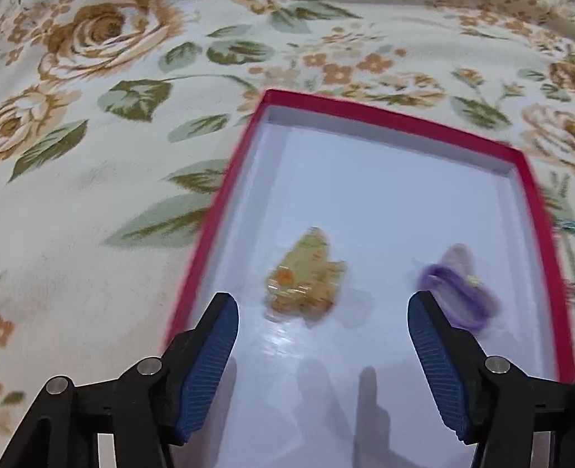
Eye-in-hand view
[request] The point at (x=211, y=77) is how far from the camera?
(A) 54.6 cm (B) 30.0 cm
[reply] B
[request] Could you estimate how far the point at (x=316, y=123) is from the camera?
(A) 24.4 cm (B) 17.0 cm
[reply] A
[request] Camera distance of the shallow red-rimmed box seen at (x=529, y=187)?
(A) 33.7 cm (B) 13.2 cm (C) 21.1 cm
[reply] C
